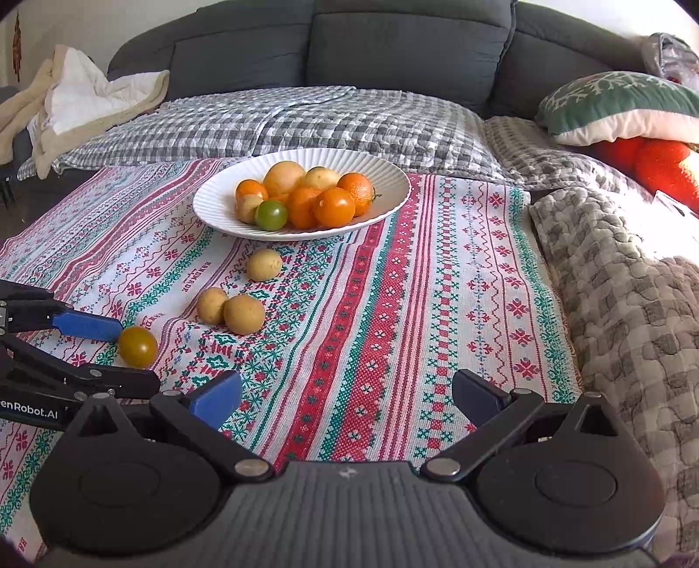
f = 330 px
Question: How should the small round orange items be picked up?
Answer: Gently, to avoid squashing them.

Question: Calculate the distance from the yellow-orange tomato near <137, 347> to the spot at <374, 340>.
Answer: 15.4cm.

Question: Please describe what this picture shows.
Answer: A robotic gripper faces a table covered with a patterned cloth, on which small round produce lies loose and on a white plate, with a dark grey sofa behind it.

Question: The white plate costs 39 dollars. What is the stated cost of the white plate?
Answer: The white plate costs 39 dollars.

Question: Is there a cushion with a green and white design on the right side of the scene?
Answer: Yes, there is.

